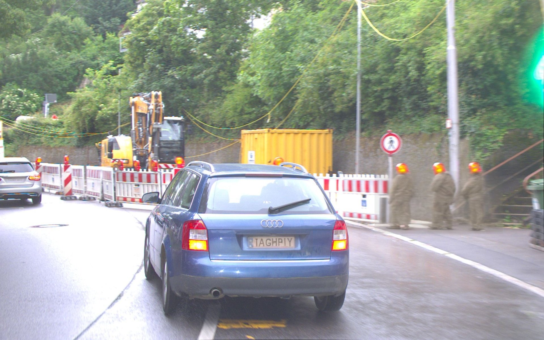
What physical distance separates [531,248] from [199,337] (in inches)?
341

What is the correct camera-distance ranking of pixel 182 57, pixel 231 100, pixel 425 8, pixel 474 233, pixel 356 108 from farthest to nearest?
pixel 182 57 → pixel 231 100 → pixel 356 108 → pixel 425 8 → pixel 474 233

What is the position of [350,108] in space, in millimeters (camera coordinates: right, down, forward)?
(2465, -1794, 29956)

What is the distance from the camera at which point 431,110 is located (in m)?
26.0

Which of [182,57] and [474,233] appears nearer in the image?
[474,233]

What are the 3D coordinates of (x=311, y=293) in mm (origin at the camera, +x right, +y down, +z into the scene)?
(345, 1051, 8102)

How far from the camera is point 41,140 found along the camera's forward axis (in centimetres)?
6170

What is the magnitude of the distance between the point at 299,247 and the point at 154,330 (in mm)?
1489

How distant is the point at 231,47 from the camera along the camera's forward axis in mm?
42391

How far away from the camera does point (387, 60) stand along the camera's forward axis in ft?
93.0

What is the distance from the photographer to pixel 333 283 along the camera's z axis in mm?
8096

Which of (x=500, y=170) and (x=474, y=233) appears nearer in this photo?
(x=474, y=233)

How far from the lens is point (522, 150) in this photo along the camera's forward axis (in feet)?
70.1

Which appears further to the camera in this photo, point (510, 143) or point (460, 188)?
point (510, 143)

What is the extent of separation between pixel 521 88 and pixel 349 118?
1064 cm

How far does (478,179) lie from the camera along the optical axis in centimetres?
1961

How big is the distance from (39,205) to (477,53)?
13.9 m

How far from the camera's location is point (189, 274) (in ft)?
26.8

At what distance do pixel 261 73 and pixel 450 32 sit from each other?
16287mm

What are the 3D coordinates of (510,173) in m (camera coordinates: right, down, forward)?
(5.24, 0.14, 21.21)

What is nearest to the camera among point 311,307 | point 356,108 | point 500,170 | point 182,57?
point 311,307

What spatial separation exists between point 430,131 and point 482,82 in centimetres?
313

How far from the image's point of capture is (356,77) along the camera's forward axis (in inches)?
1174
